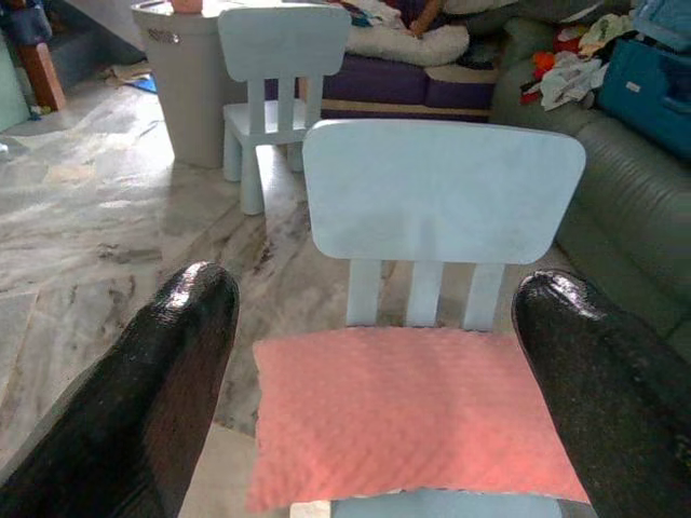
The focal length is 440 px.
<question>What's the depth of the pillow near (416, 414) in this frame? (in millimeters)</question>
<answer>528 millimeters</answer>
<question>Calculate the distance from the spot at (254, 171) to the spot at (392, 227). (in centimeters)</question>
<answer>88.8 centimeters</answer>
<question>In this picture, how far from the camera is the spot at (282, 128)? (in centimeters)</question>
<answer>134.0 centimeters</answer>
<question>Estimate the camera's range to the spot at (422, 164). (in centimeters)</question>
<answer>55.4 centimeters</answer>
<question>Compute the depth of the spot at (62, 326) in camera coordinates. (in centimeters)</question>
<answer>105.9 centimeters</answer>
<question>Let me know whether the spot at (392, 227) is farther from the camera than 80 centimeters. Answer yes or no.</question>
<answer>no</answer>
